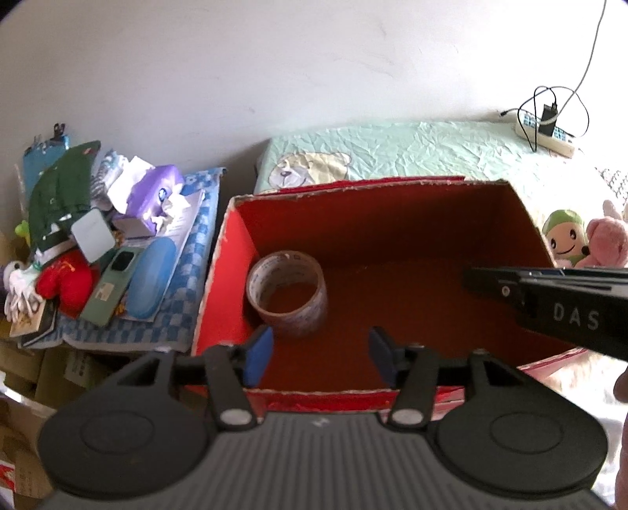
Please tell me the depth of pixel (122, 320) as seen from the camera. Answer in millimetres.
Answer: 373 mm
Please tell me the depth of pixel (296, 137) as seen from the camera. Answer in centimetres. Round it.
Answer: 60 cm
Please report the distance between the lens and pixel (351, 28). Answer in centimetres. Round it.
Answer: 43 cm
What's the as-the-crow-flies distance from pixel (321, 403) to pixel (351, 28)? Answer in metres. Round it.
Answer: 0.60 m
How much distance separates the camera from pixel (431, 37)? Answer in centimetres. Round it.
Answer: 44 cm
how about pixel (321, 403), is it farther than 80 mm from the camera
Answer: yes
